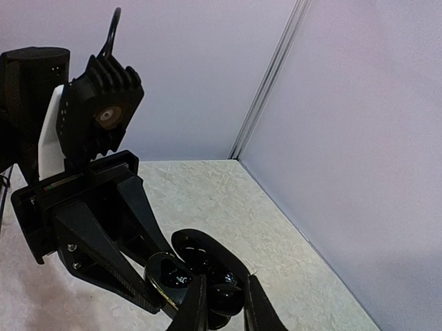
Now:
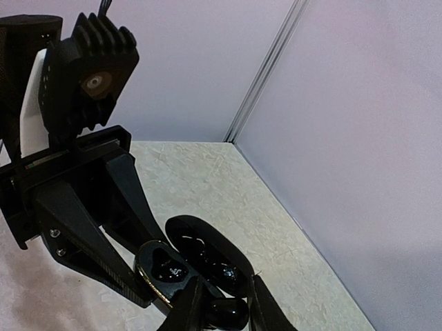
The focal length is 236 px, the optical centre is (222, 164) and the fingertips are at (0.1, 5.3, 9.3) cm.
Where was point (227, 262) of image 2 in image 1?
[226, 270]
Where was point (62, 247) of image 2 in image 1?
[78, 261]
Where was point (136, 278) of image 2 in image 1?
[146, 285]
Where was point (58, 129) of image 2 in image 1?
[75, 156]
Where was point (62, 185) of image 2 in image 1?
[78, 204]
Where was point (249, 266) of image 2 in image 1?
[246, 271]
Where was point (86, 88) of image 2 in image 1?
[99, 120]
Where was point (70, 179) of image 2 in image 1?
[85, 199]
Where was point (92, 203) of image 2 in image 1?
[103, 222]
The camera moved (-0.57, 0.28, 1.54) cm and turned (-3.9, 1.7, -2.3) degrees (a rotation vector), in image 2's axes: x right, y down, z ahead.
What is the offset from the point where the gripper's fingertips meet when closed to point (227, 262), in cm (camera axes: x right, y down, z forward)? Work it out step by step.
Same point in image 1: (226, 270)
Lens distortion: small
Without the rotation = (226, 270) rotated by (3.9, -1.7, 2.3) degrees = (215, 251)
Shift in x = 215 - 227 = -12 px
Pixels from centre = 215 - 222 = -7 px
Depth = (focal length * move right - pixels from centre * move ahead) / shift = (236 * (-0.57) - (-7) * 1.54) / (-12) = (-134.52 - (-10.78)) / (-12) = -123.74 / (-12) = 10.3 cm
Right of the camera ≈ 0.2 cm
Down from the camera ≈ 4.6 cm
Offset = (right, down, depth) - fingertips = (0.2, 4.6, 10.3) - (0.1, 5.3, 9.3) = (0.1, -0.7, 1.0) cm
Between the fingers? maybe
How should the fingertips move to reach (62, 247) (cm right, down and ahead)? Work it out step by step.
Same point in image 1: (78, 261)
Lens distortion: too large to triangulate
Estimated depth ≈ 11.3 cm
Right of the camera ≈ -9.6 cm
Down from the camera ≈ 5.0 cm
Offset = (right, down, depth) - fingertips = (-9.6, 5.0, 11.3) - (0.1, 5.3, 9.3) = (-9.7, -0.3, 2.0) cm
Between the fingers? no
